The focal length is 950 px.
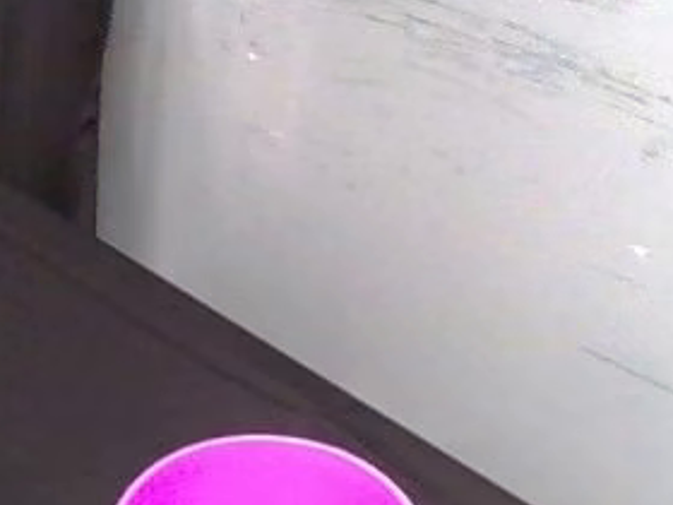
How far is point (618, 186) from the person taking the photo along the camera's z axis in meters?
0.706

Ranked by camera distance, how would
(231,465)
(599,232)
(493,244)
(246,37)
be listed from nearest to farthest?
(231,465) → (599,232) → (493,244) → (246,37)

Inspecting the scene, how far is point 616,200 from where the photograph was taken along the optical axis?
71.0cm

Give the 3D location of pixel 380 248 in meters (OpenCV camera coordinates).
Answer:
(0.037, -0.002, 0.858)

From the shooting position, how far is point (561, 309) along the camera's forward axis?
755 mm

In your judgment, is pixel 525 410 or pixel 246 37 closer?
pixel 525 410

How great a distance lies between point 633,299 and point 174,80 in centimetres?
51.2

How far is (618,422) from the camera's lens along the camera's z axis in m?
0.744

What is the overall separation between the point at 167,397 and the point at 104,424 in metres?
0.044

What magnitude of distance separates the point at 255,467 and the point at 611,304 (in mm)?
592

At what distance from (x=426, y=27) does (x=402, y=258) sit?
19.3 cm

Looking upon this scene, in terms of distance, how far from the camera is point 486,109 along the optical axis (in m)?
0.762

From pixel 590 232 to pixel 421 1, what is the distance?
223mm

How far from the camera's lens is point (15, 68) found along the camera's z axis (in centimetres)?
90.0

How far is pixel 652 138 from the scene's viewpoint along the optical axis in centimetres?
68.4

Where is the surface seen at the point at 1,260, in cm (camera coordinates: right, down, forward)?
(-22.7, 0.5, 62.2)

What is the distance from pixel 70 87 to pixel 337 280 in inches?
12.11

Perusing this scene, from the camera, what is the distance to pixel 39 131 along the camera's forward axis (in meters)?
0.898

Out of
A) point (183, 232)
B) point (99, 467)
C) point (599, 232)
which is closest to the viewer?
point (99, 467)

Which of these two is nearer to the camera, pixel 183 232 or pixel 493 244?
pixel 493 244

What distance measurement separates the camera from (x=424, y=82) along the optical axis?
31.20 inches

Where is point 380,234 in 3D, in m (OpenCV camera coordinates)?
(0.037, -0.015, 0.855)

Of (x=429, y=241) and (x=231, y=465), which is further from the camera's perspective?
(x=429, y=241)
